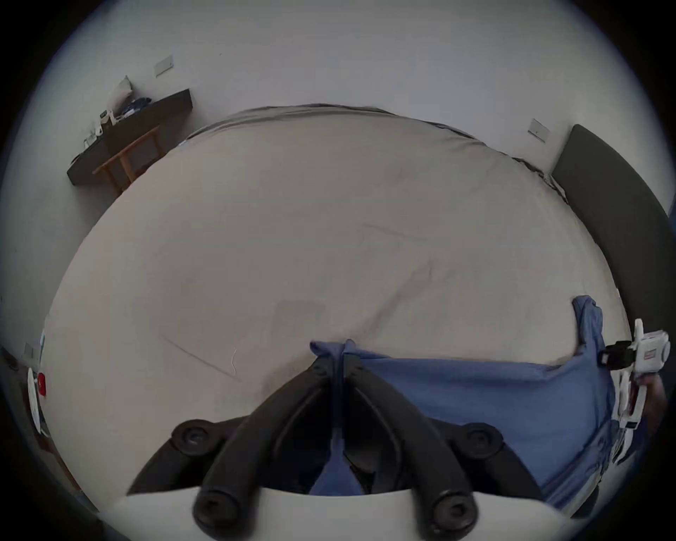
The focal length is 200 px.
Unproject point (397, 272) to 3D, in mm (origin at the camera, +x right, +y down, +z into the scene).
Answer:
(68, 1, 222)

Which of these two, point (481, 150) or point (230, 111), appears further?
point (230, 111)

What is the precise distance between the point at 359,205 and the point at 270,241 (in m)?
0.14

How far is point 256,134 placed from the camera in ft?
1.61

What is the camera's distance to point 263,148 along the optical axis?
0.42 m

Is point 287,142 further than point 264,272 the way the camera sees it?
Yes

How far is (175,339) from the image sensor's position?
0.516ft

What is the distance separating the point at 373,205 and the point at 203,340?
28.2cm

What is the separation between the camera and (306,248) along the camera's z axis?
234 millimetres

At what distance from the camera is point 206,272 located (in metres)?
0.21

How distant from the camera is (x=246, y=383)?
14.5cm

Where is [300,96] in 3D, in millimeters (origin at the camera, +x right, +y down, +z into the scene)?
(-186, -868, 731)

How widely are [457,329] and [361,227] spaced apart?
173 mm

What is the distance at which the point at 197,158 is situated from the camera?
1.343 feet

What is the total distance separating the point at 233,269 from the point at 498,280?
13.72 inches

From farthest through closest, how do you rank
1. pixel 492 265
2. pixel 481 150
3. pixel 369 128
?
pixel 481 150 → pixel 369 128 → pixel 492 265

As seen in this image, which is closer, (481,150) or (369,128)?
(369,128)

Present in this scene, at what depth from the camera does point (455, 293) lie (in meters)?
0.21

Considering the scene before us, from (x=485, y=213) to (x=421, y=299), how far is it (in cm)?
27.3

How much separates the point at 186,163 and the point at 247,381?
58.2 cm

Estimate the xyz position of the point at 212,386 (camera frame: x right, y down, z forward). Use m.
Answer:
(-0.114, 0.104, 0.138)

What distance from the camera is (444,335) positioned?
18.0 cm

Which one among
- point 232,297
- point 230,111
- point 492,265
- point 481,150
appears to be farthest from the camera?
point 230,111
